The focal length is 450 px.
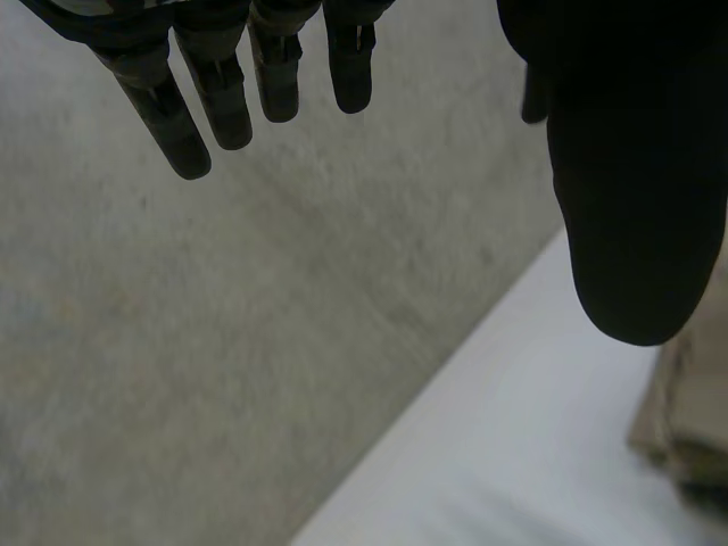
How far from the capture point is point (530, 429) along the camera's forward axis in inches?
16.80

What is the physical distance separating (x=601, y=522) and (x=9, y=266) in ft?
2.321

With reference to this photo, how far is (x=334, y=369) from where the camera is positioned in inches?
26.41

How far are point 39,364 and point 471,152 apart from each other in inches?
28.60

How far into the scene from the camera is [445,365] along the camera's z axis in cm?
71.0

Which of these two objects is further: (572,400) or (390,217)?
(390,217)

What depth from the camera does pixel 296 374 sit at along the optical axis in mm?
654

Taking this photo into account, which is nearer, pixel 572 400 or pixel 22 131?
pixel 572 400

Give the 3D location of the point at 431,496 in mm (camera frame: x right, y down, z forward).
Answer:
(69, 227, 459)

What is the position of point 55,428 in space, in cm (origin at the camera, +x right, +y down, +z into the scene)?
(-39.6, 19.4, 56.6)

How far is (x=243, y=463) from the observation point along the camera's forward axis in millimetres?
619

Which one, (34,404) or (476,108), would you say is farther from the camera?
(476,108)

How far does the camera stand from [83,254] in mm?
602

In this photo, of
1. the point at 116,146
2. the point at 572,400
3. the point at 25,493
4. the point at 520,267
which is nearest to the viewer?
the point at 572,400

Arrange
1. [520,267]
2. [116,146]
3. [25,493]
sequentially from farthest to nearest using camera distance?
[520,267] > [116,146] > [25,493]

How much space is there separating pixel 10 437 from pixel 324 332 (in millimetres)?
417

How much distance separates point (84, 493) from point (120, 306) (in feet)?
0.789

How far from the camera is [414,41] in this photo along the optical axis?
2.586ft

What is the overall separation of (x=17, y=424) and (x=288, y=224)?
0.435 meters

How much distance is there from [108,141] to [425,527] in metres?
0.638

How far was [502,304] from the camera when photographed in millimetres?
740

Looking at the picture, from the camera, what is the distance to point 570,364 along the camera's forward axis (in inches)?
18.01

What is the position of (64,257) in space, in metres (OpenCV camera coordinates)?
(-0.404, -0.026, 0.595)
